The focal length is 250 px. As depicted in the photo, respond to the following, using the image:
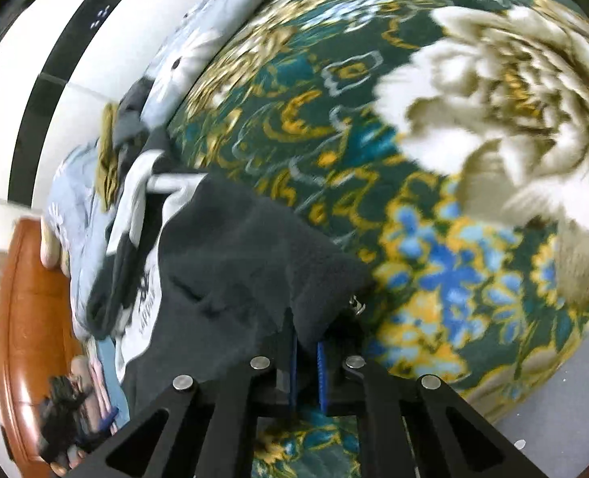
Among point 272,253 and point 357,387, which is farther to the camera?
point 272,253

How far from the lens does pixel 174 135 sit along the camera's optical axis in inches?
14.38

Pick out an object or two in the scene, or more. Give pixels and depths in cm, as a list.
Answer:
- green floral blanket (444,176): 11.3 cm
- jacket (239,256): 15.3 cm

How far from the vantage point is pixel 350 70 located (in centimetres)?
16.4

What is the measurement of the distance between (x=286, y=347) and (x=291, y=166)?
5.24 inches

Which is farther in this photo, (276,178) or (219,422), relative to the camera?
(276,178)

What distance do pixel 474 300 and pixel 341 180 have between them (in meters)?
0.11

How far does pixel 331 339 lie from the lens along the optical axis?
0.294ft

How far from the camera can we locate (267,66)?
240 millimetres

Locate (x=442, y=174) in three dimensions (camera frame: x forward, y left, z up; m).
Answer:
(0.114, -0.081, 0.037)

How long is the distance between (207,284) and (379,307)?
0.12 meters

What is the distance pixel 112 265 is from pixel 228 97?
0.34 m

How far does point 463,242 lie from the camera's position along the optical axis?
104mm

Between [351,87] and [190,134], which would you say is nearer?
[351,87]

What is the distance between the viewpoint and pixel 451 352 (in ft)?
0.31

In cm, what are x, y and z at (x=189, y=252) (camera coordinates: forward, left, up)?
(18.9, 8.6, -1.0)

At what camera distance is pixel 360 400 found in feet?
0.20

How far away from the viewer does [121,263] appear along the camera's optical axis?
11.06 inches
